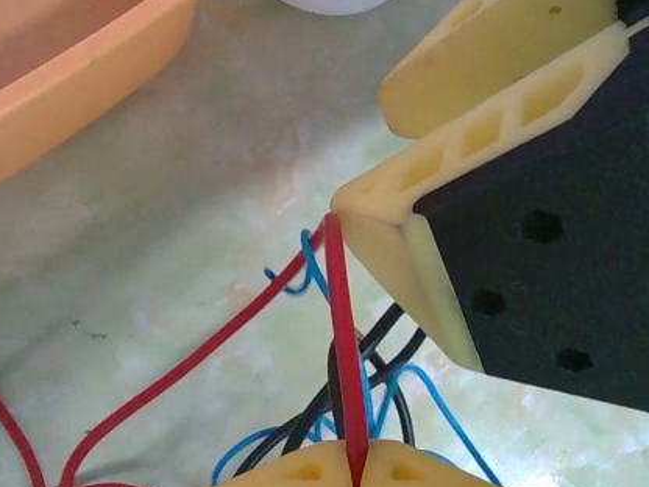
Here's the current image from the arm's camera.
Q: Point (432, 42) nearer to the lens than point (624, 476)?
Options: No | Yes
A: Yes
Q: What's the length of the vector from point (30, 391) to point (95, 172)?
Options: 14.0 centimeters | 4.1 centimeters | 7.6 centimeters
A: 7.6 centimeters
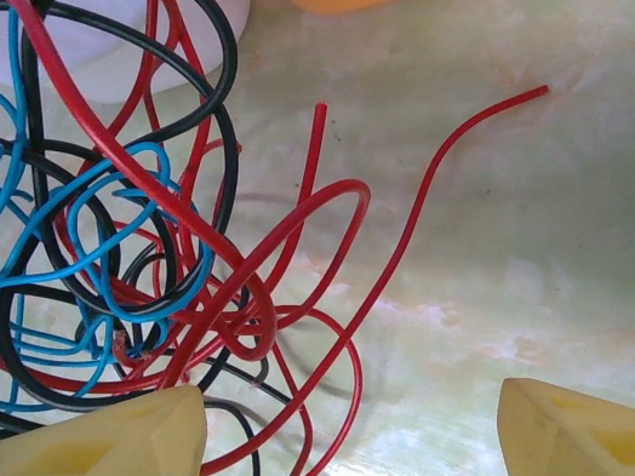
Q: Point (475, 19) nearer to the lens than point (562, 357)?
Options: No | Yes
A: No
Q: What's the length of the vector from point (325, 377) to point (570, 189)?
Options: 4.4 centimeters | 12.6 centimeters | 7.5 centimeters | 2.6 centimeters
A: 12.6 centimeters
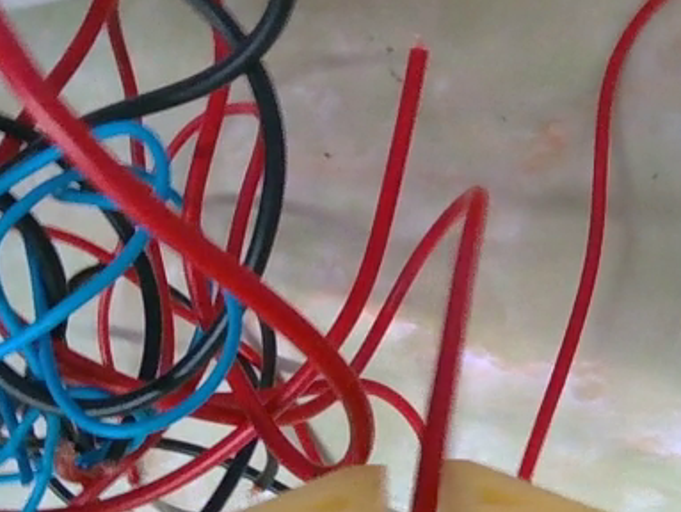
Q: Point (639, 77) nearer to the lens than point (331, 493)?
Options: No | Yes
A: No
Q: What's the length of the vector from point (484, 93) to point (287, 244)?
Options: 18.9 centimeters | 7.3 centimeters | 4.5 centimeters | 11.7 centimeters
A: 7.3 centimeters
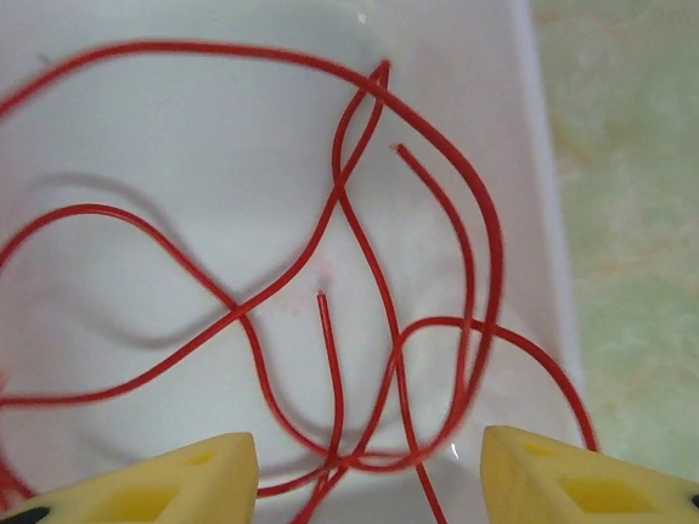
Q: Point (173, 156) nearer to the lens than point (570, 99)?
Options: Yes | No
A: Yes
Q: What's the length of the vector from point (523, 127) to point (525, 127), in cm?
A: 0.1 centimeters
